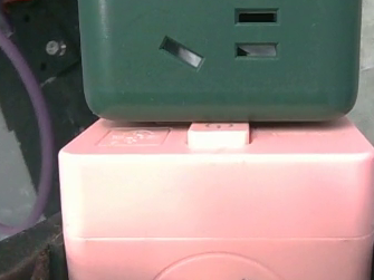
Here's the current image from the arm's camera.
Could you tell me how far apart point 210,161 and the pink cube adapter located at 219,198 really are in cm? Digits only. 0.7
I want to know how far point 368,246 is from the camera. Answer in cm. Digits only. 8.7
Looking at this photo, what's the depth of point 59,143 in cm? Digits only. 37.4
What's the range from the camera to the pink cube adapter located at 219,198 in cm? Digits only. 8.7
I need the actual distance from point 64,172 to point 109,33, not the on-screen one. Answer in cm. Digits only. 2.7
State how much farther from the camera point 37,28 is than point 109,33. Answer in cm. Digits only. 27.9
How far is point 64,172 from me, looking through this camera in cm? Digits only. 9.0
